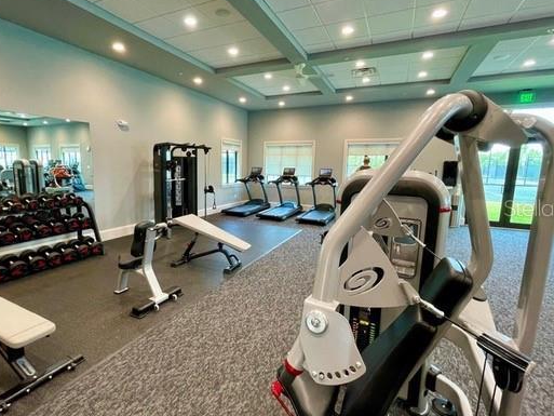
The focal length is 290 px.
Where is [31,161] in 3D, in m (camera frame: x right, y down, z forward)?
(-3.56, -0.67, 4.00)

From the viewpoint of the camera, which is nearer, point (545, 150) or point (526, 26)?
point (545, 150)

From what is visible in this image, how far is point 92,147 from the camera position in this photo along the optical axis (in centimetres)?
483

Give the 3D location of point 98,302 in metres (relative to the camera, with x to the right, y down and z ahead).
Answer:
(-1.89, 0.99, 2.97)

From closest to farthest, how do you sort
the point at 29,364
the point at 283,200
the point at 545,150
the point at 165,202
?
the point at 545,150
the point at 29,364
the point at 165,202
the point at 283,200

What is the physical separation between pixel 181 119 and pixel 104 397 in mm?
6128

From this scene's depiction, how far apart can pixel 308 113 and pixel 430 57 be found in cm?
413

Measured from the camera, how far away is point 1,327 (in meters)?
1.75

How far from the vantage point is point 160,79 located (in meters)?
6.07

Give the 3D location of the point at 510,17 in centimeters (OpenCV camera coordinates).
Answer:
(291, -239, 385)

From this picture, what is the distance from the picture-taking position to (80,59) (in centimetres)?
450

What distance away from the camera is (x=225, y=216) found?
26.1 feet

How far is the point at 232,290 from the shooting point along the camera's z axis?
340 centimetres

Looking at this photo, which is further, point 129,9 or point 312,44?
point 312,44

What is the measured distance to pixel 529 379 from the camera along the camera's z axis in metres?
2.18

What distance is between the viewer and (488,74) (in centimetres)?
604

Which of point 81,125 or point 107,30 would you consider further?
point 81,125

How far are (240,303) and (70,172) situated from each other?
3657mm

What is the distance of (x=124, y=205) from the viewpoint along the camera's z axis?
218 inches

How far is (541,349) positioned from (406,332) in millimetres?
2384

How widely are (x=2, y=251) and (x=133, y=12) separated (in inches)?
139

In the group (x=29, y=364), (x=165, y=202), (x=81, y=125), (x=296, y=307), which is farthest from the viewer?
(x=165, y=202)

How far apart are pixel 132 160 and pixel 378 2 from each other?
189 inches
